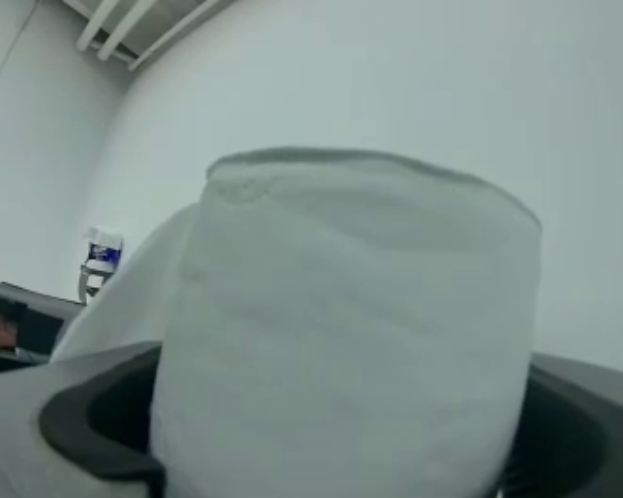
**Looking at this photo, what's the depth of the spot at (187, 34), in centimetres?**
Maybe 153.3 centimetres.

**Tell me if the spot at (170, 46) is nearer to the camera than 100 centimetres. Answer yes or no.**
no

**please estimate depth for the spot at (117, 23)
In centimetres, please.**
Close to 160.8 centimetres.

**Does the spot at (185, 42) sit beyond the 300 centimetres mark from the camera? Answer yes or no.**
no

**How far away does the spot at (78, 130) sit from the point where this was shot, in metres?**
It's about 1.773 metres away.

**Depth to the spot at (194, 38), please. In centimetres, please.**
It's roughly 138.4 centimetres from the lens.

